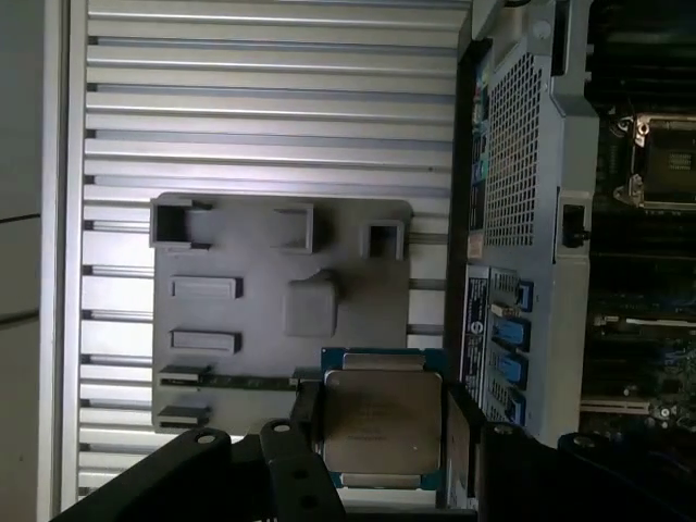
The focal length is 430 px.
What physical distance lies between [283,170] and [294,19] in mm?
129

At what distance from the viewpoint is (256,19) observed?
1.198 ft

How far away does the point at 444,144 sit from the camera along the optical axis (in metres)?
0.365

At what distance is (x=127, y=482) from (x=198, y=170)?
1.067ft

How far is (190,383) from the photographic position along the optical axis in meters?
0.352

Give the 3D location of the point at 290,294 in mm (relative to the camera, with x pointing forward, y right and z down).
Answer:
(228, -31, 15)

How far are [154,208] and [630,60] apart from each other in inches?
15.43

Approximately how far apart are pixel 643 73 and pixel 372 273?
269 millimetres

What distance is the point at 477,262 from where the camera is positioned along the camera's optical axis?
0.319 metres

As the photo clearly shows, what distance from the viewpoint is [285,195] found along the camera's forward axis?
0.370 m

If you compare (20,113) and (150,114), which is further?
(20,113)

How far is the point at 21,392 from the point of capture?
49.18 inches

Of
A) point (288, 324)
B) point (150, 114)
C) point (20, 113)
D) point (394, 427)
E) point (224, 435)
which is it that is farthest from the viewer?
point (20, 113)

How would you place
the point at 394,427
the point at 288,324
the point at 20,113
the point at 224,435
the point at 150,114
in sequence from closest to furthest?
the point at 224,435
the point at 394,427
the point at 288,324
the point at 150,114
the point at 20,113

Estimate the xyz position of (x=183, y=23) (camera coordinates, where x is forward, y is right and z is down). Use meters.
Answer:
(0.366, -0.143, -0.209)

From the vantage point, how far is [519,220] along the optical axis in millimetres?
243

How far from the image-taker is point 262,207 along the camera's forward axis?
36.4cm

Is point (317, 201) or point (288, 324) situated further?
point (317, 201)

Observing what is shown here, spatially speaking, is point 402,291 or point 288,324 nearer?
point 288,324

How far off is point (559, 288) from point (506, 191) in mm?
90

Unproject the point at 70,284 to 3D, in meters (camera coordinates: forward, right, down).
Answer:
(0.377, -0.247, 0.016)

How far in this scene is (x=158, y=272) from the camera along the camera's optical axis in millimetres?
367

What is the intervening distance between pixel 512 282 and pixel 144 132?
0.325 m
